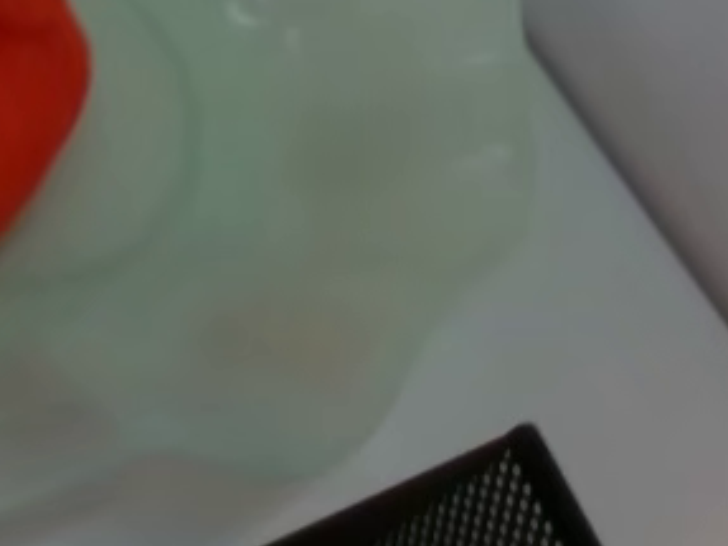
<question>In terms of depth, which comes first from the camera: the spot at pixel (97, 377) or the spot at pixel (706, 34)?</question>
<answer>the spot at pixel (97, 377)</answer>
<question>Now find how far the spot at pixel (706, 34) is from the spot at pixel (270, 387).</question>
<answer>14.0 cm</answer>
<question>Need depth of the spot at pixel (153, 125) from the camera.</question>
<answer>35.2 cm</answer>
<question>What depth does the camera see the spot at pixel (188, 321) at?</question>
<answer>33.6 cm</answer>
